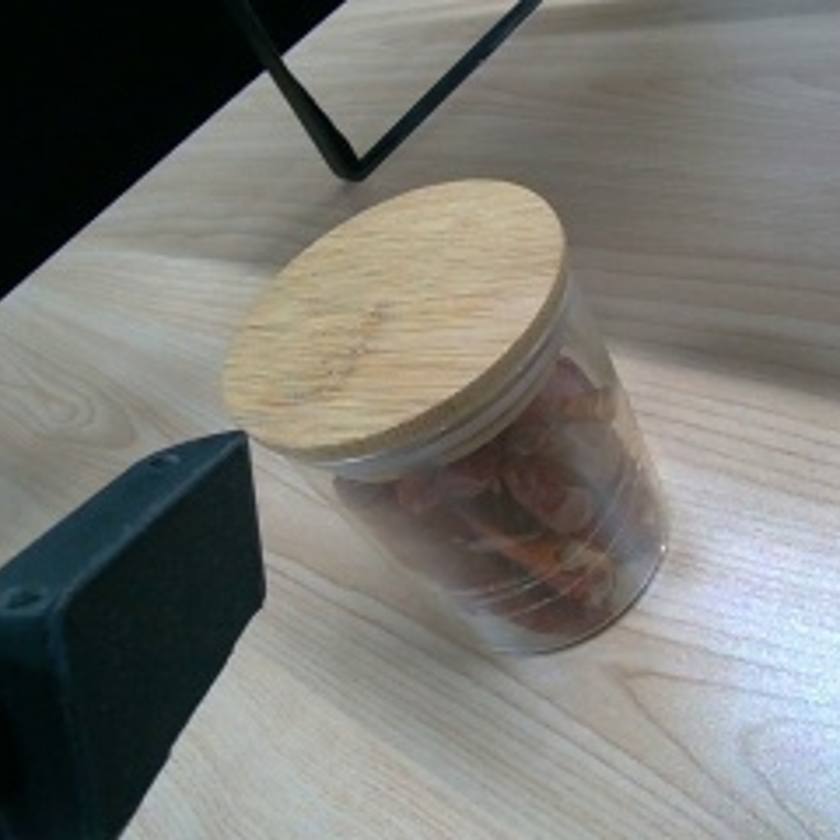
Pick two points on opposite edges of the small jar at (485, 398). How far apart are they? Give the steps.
Real size ≈ 8.3 cm
Edge pixels: (315, 242), (660, 559)
Apparent size = √((660 − 315)² + (559 − 242)²) = 469 px
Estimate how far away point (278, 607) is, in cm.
17.4
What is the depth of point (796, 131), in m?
0.22
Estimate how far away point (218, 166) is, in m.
0.38
